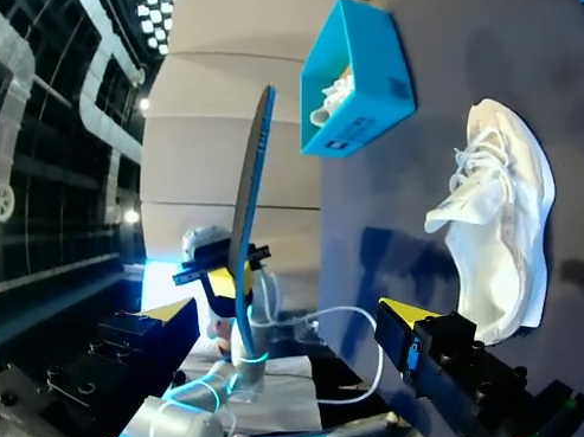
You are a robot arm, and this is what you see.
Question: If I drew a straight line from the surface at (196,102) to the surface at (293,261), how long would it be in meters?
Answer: 1.5 meters

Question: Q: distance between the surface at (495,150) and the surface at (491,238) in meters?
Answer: 0.1 meters

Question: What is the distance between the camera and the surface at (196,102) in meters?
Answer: 1.7 meters

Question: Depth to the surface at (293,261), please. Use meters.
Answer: 2.1 meters

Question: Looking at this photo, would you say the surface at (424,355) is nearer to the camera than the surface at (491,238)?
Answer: yep

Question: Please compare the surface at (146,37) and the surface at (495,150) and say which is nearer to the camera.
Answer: the surface at (495,150)

